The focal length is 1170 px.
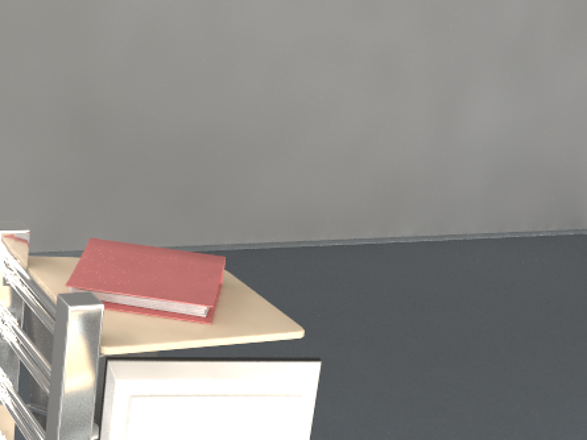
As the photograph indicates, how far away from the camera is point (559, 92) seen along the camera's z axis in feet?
29.3

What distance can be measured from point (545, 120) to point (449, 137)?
0.89 metres

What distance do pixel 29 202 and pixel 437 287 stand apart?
267cm

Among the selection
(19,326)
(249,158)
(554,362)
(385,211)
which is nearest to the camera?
(19,326)

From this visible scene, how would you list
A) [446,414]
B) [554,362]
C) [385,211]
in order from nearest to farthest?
1. [446,414]
2. [554,362]
3. [385,211]

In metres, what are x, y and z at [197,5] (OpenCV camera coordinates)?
(-0.60, -1.33, 7.20)

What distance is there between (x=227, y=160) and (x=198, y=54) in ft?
2.46

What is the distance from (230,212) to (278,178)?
413mm

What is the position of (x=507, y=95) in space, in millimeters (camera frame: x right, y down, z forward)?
(1562, -916, 8680)

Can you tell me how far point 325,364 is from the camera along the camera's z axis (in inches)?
243

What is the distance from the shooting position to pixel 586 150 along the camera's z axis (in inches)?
364

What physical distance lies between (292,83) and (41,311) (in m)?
5.39

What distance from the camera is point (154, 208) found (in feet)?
24.6

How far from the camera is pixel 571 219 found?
9.41m

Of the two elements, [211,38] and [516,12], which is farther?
[516,12]

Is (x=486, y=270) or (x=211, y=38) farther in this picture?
(x=486, y=270)

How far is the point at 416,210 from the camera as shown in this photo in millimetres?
8579

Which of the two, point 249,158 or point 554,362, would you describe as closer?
point 554,362

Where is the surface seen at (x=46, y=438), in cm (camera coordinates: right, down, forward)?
(-50, 44, 237)

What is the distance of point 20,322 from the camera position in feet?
8.88

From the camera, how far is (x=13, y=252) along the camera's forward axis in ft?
8.67

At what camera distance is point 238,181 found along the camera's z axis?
7.74 metres

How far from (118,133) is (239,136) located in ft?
2.81
